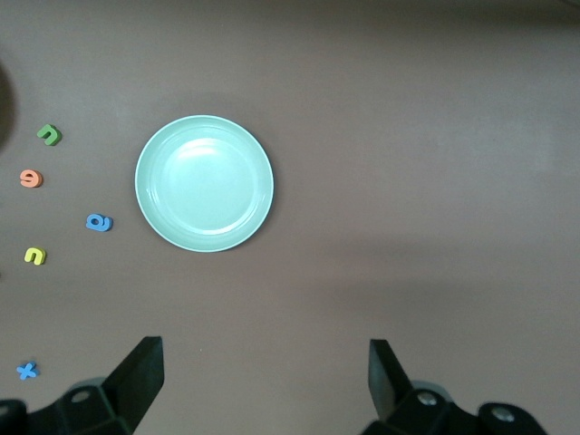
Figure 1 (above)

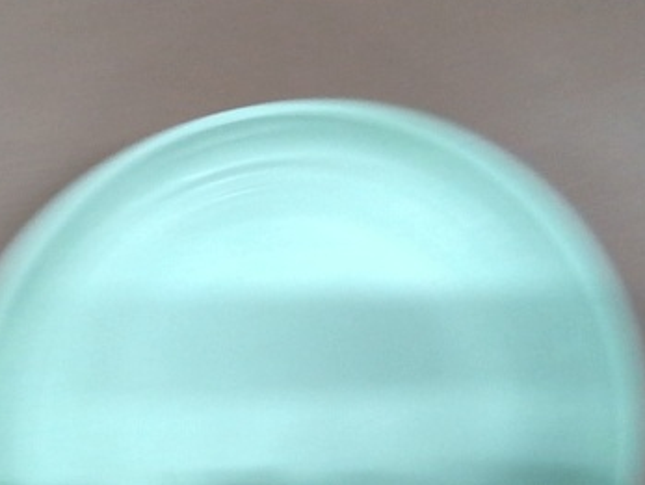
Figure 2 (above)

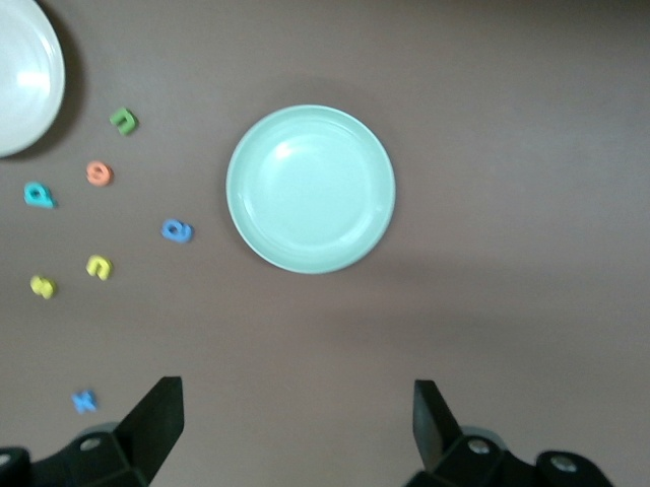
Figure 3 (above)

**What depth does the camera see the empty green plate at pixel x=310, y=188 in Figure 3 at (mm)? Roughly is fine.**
488 millimeters.

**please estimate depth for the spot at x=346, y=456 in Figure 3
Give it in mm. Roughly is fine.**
564 millimeters.

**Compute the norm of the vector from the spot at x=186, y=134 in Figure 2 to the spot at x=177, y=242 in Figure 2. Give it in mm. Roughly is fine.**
33 millimeters.

